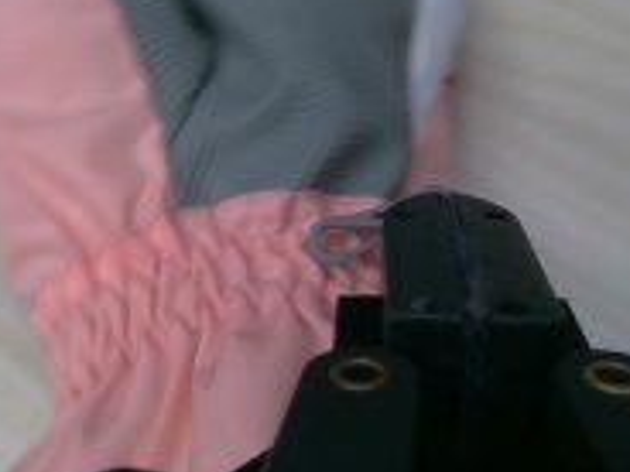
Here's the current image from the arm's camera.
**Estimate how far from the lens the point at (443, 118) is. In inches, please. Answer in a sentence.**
The point at (443, 118) sits 6.6 inches from the camera.

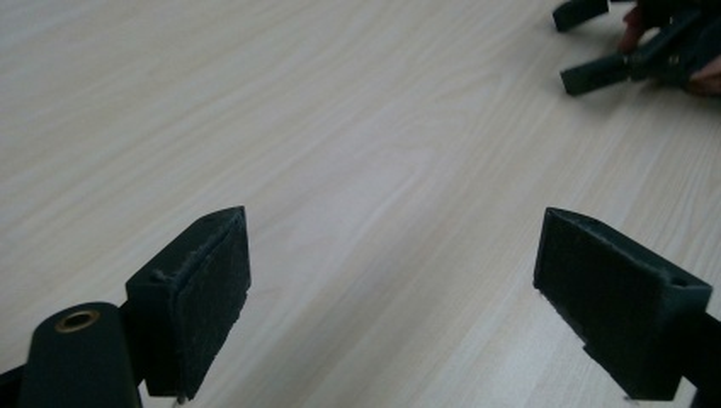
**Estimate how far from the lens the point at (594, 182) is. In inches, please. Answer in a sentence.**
The point at (594, 182) sits 9.9 inches from the camera.

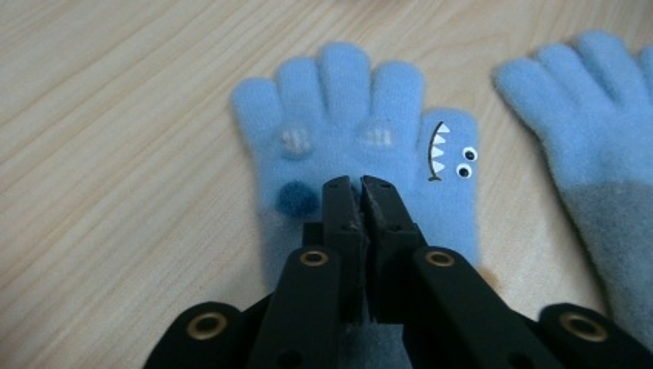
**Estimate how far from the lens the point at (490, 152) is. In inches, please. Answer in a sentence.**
The point at (490, 152) sits 4.9 inches from the camera.

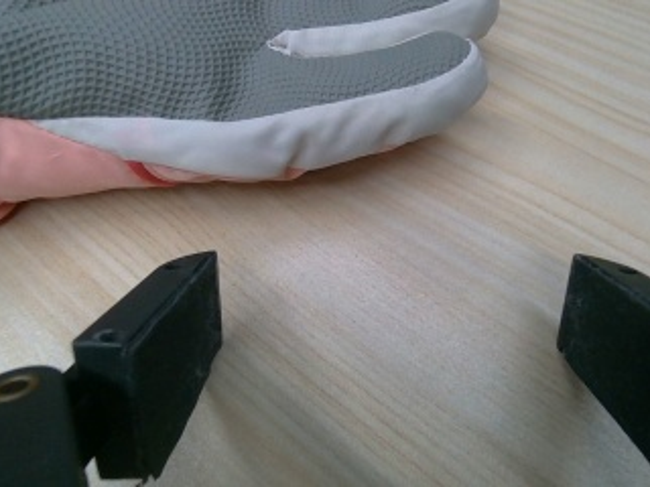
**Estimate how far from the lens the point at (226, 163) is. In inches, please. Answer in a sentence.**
The point at (226, 163) sits 4.2 inches from the camera.

